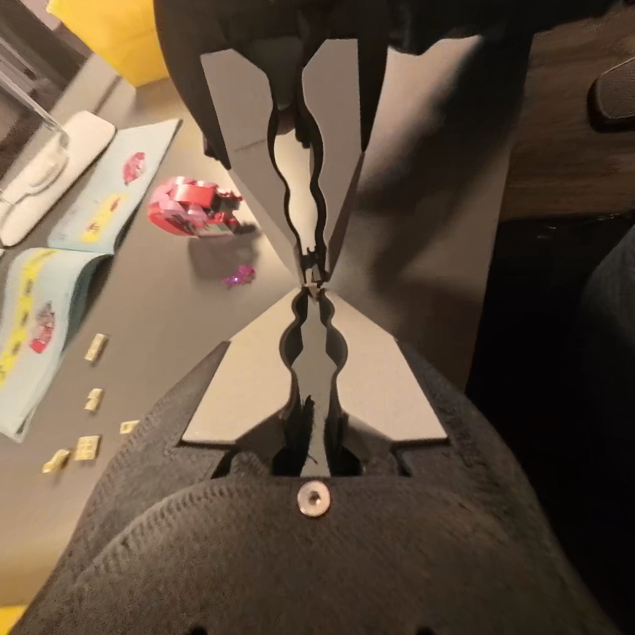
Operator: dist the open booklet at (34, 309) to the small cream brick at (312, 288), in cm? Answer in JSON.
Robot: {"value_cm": 33}
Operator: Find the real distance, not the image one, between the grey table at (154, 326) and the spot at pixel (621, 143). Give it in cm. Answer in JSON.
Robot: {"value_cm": 131}
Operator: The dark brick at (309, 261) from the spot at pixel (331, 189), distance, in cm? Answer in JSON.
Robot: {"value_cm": 4}
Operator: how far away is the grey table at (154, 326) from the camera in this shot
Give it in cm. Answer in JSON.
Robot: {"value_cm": 23}
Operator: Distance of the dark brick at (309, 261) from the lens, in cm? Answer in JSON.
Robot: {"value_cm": 14}
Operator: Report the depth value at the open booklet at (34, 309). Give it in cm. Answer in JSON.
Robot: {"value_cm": 28}
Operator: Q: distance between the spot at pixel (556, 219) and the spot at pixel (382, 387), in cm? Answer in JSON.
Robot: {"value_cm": 43}
